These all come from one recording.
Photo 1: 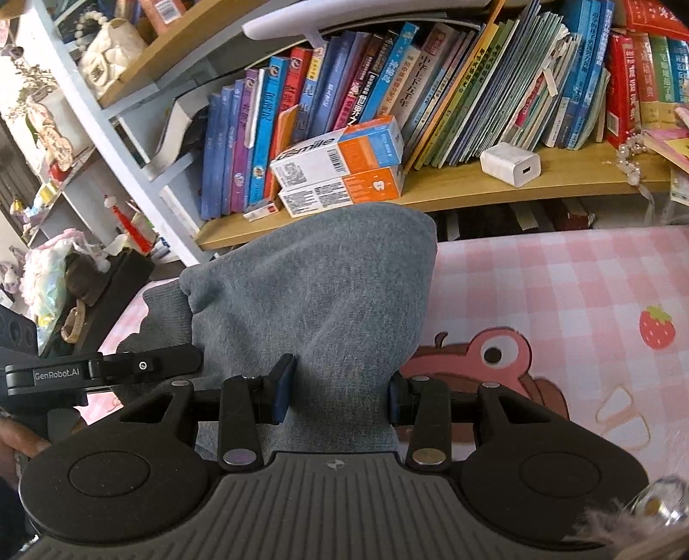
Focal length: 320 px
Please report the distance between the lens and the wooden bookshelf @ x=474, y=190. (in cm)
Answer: 29.1 cm
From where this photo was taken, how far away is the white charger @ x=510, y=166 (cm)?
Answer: 25.3 cm
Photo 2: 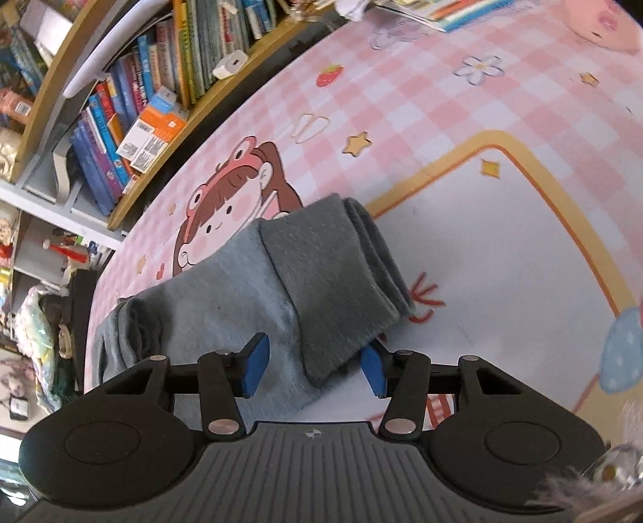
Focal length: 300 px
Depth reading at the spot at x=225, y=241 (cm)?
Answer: 29.4 cm
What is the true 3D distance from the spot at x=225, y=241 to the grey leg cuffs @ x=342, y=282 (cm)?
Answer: 19.9 cm
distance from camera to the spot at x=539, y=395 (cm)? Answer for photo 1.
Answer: 17.0 cm
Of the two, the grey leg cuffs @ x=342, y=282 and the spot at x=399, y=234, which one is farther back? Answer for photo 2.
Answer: the spot at x=399, y=234
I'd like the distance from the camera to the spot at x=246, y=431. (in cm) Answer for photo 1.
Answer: 6.5 cm
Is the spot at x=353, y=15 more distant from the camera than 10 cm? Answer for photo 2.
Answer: yep
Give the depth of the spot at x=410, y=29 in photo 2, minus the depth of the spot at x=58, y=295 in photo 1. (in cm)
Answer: -23.5 cm
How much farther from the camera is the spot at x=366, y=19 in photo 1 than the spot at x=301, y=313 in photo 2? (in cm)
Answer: 10.7 cm
